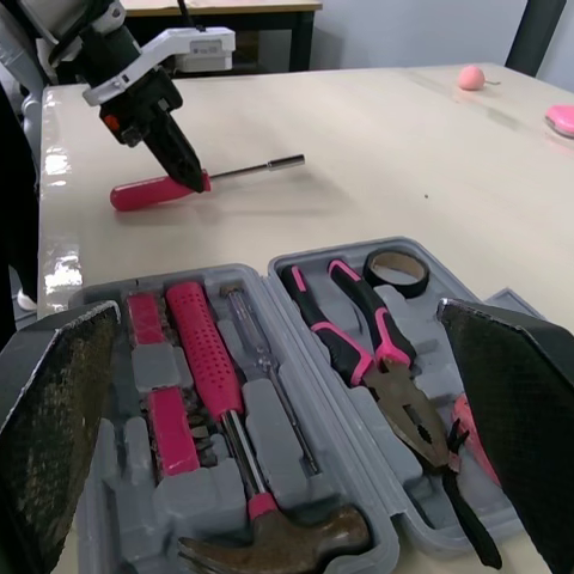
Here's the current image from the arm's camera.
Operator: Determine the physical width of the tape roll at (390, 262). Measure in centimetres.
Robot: 4.3
